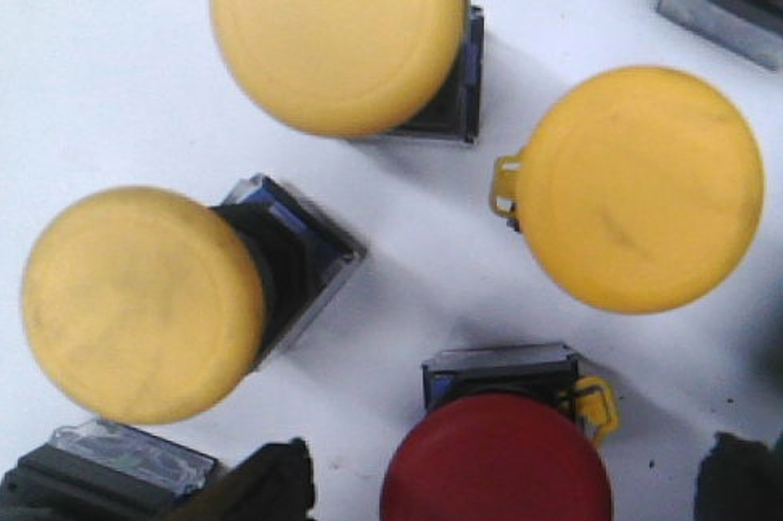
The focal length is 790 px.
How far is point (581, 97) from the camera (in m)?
0.120
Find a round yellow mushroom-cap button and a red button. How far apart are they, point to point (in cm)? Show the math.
Round yellow mushroom-cap button: pixel (143, 291), depth ≈ 12.4 cm
Red button: pixel (497, 507), depth ≈ 12.8 cm
Difference in the image plane ≈ 6.5 cm
Depth difference = 12.8 − 12.4 = 0.4 cm
Total distance = √(difference in the image plane² + depth difference²) = √(6.5² + 0.4²) = 6.5 cm
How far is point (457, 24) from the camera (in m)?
0.120
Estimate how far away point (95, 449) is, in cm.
18.7
